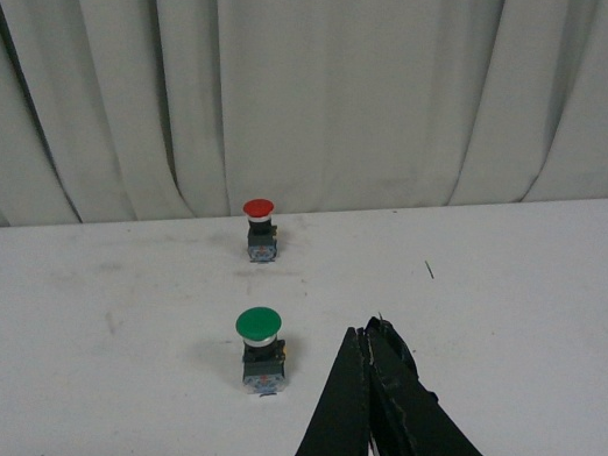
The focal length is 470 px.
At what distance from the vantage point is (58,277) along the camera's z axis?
0.61 m

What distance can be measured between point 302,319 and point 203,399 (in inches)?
5.70

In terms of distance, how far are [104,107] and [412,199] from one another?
470 millimetres

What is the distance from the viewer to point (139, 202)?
0.71 m

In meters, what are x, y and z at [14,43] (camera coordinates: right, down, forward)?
(-0.347, -0.221, 0.554)

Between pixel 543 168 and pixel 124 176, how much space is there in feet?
2.07

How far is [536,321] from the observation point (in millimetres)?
518

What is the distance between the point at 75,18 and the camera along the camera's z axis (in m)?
0.55

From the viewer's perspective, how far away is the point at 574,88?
0.62m

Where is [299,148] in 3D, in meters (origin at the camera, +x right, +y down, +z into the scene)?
(-0.006, -0.115, 0.670)

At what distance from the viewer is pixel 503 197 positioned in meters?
0.74

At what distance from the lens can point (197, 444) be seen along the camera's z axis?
394 mm

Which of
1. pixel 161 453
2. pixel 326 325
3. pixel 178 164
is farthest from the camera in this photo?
pixel 178 164

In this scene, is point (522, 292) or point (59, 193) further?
point (59, 193)

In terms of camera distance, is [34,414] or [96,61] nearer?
[34,414]

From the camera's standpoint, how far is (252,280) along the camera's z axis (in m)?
0.60

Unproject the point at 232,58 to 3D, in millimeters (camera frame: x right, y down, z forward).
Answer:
(-91, -214, 587)

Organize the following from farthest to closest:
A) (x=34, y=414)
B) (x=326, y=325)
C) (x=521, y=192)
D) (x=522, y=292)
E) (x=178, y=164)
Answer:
(x=521, y=192) → (x=178, y=164) → (x=522, y=292) → (x=326, y=325) → (x=34, y=414)

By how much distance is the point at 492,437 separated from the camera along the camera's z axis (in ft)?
1.29

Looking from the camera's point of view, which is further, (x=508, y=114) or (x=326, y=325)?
(x=508, y=114)

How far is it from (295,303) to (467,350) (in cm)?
20.0

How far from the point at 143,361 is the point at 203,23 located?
15.75 inches

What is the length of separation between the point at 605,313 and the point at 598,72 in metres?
0.32
